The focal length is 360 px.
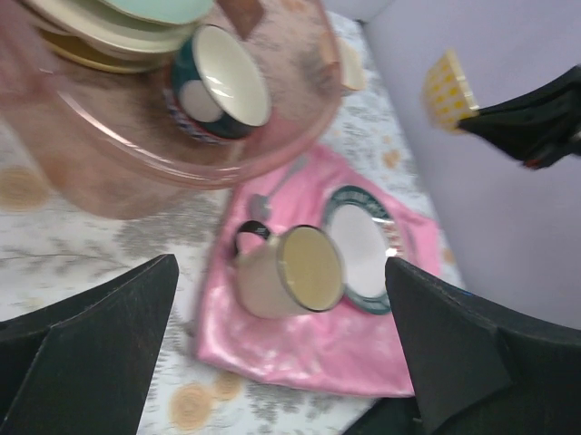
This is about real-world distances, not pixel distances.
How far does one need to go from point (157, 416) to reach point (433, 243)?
1.813ft

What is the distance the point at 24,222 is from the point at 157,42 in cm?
20.3

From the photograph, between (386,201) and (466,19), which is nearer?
(386,201)

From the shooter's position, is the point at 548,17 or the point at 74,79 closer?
the point at 74,79

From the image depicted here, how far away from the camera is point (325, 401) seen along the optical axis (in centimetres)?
41.0

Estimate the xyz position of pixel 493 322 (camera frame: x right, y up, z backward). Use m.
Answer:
(0.047, -0.023, -0.079)

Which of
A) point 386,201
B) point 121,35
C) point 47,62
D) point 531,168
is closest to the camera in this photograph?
point 47,62

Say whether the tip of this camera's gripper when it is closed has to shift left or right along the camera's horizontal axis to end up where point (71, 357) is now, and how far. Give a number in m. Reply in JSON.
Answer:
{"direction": "left", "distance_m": 0.045}

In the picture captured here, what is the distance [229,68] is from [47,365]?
0.39 metres

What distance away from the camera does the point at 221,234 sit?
1.292 ft

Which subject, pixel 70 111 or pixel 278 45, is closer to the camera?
pixel 70 111

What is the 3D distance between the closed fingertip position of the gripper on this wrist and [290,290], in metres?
0.19

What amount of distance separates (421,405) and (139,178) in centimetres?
21.5

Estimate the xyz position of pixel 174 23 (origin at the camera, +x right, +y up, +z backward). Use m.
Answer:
(-0.104, 0.191, -0.339)

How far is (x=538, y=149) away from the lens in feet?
1.26

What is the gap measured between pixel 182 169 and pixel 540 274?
75.3cm

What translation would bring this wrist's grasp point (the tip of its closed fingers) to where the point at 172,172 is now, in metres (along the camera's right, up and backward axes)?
(-0.063, 0.046, -0.055)

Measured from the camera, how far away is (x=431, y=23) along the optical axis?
2.548 feet

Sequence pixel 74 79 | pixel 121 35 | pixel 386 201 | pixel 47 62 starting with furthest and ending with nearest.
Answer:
pixel 386 201
pixel 74 79
pixel 121 35
pixel 47 62

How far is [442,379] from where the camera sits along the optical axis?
0.317 feet

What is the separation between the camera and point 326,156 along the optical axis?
537 mm

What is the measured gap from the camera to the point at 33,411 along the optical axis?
0.07 m

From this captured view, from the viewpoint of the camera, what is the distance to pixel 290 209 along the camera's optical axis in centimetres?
47.0

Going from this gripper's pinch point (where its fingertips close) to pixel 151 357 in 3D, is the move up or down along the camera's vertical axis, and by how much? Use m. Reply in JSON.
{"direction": "down", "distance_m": 0.029}

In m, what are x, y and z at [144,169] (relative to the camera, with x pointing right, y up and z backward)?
(-0.078, 0.029, -0.199)

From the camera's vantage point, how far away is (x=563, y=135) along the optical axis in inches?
14.04

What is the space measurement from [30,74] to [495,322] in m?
0.22
